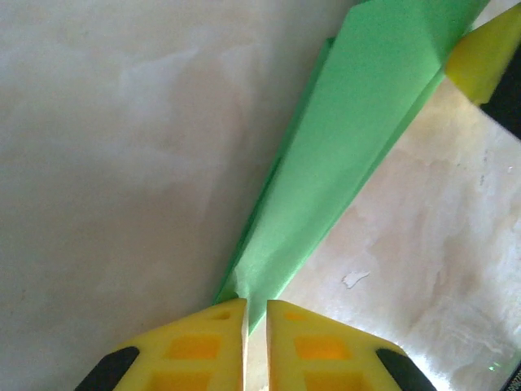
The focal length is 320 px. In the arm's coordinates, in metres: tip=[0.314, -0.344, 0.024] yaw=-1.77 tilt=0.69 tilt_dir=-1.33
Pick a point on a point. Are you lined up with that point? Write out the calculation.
Point: at (245, 285)
Going straight down, the gripper lands at: (246, 306)
Offset right in the image: about 0.000 m
Offset up in the image: about 0.007 m
Image right, in the arm's axes = (cos(yaw), sin(yaw)) = (cos(-1.77), sin(-1.77)) = (-0.198, -0.980)
Image up, in the arm's axes = (-sin(yaw), cos(yaw)) = (0.980, -0.198)
Move = offset right * image right + offset up * image up = 0.000 * (-0.198, -0.980) + 0.007 * (0.980, -0.198) = (0.007, -0.001) m
Goal = tip + move = (0.314, -0.344) + (0.007, -0.001) = (0.321, -0.345) m
Distance to move = sqrt(0.007^2 + (-0.001)^2) = 0.007 m
Lined up (within 0.02 m)? 0.007 < 0.02, so yes
